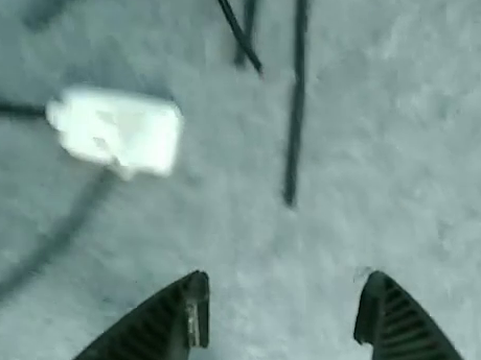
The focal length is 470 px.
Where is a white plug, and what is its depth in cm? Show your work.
Position in the image: (129, 132)
Edges: (48, 120), (177, 145)
Apparent size = sqrt((177 - 48)^2 + (145 - 120)^2) = 131 px
True size: about 5.9 cm
Distance from the camera = focal length * true size / apparent size = 470 * 5.9 / 131 = 21.2 cm
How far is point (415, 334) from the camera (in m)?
0.10
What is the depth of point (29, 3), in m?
0.21
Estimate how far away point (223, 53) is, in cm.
21.5
